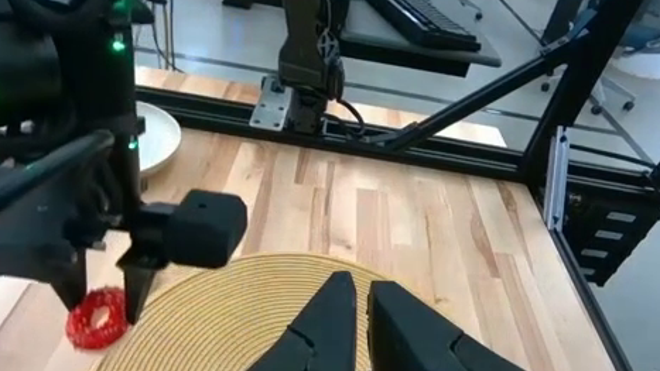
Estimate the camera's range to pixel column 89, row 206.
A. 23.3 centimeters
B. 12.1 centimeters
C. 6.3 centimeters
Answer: A
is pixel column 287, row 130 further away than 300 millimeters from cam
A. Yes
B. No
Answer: A
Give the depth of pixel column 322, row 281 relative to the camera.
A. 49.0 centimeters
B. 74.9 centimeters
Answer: A
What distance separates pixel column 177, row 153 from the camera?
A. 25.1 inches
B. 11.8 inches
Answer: A
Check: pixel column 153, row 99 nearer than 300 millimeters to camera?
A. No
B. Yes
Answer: A
